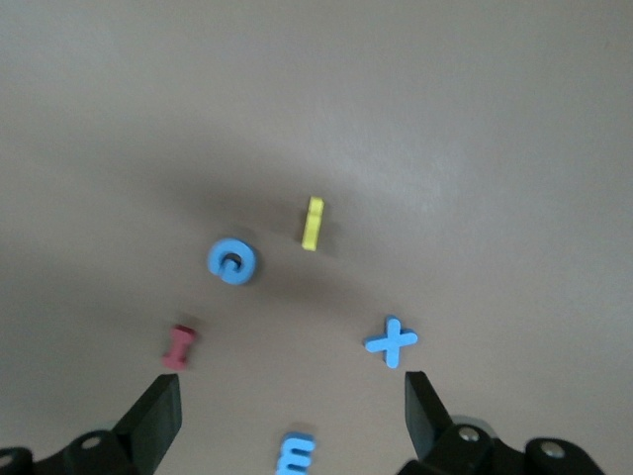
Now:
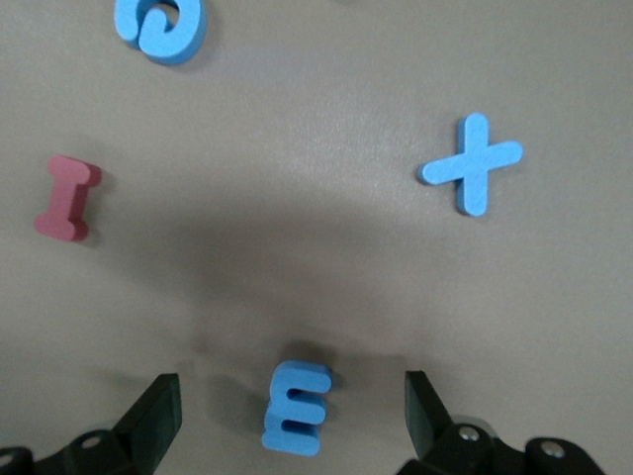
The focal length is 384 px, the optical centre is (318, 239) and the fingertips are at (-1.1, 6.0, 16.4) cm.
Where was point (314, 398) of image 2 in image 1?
[305, 453]
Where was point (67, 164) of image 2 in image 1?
[180, 333]
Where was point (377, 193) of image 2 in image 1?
[341, 352]
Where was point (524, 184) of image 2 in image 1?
[419, 351]
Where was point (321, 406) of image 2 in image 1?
[309, 457]
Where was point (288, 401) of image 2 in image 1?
[291, 454]
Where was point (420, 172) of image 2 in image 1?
[364, 344]
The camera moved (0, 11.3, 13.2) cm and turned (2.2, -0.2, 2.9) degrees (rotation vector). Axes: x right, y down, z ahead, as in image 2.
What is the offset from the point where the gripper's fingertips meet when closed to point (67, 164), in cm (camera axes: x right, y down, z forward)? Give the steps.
In image 1: (180, 333)
Lens distortion: small
Corrected for the turn = (180, 333) rotated by (-2.2, 0.2, -2.9) degrees = (185, 356)
Parallax in y = 356 - 164 = 192 px
Pixels from centre = 356 - 239 = 117 px
Depth = (focal length * move down - pixels from centre * move ahead) / parallax = (384 * 11.3 - 117 * 13.2) / 192 = (4339.2 - 1544.4) / 192 = 2794.8 / 192 = 14.6 cm
Right of the camera: about -9.7 cm
Down from the camera: about -2.9 cm
From the fingertips = (right, down, depth) - fingertips = (-9.7, -2.9, 14.6) - (-1.1, 6.0, 16.4) = (-8.6, -8.9, -1.8) cm
Between the fingers? no
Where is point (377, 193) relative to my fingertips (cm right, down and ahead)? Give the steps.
In image 1: (341, 352)
Lens distortion: small
Corrected for the turn = (341, 352) rotated by (-2.2, 0.2, -2.9) degrees = (349, 367)
Parallax in y = 367 - 193 = 174 px
Pixels from centre = 367 - 239 = 128 px
Depth = (focal length * move down - pixels from centre * move ahead) / parallax = (384 * 11.3 - 128 * 13.2) / 174 = (4339.2 - 1689.6) / 174 = 2649.6 / 174 = 15.2 cm
Right of the camera = (x - centre x) * depth / focal length = (377 - 318) * 15.2 / 384 = 2.3 cm
Down from the camera = (y - centre y) * depth / focal length = (193 - 239) * 15.2 / 384 = -1.8 cm
From the fingertips = (right, down, depth) - fingertips = (2.3, -1.8, 15.2) - (-1.1, 6.0, 16.4) = (3.4, -7.8, -1.2) cm
Between the fingers? no
